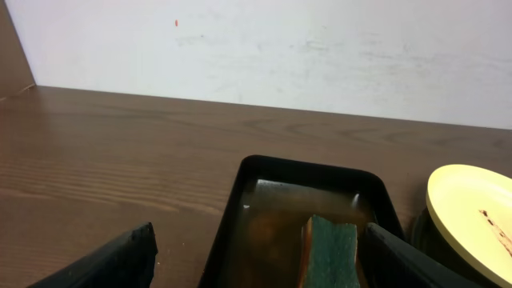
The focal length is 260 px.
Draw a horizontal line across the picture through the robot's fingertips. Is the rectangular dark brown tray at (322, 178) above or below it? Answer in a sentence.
The rectangular dark brown tray at (322, 178) appears above the robot's fingertips in the picture.
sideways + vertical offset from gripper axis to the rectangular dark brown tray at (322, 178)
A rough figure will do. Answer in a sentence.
It's 9 cm right and 13 cm down in the gripper's frame.
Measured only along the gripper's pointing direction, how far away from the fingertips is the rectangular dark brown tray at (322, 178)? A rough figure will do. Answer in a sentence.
Moving straight along its axis, the tool tip reaches the level of the rectangular dark brown tray after 23 cm.
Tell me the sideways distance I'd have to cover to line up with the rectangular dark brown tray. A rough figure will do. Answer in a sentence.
The left-right offset of the rectangular dark brown tray with respect to the end effector is 9 cm right.
